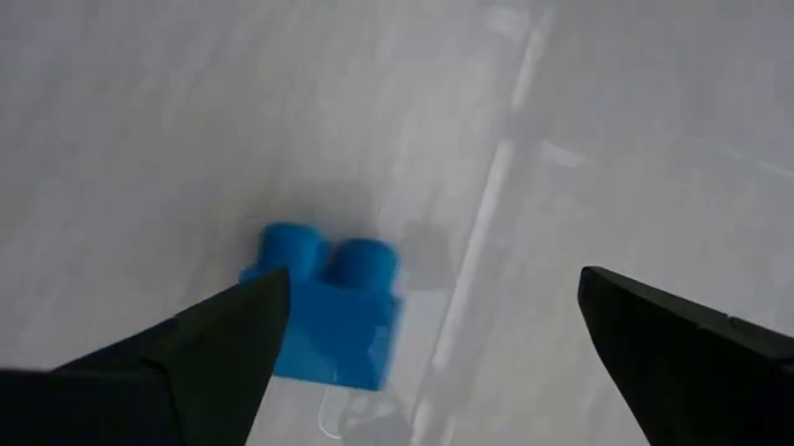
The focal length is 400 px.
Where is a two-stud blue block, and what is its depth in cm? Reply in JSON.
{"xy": [340, 333], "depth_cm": 16.0}
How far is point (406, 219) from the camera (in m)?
0.198
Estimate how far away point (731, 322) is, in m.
0.073
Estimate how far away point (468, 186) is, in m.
0.202
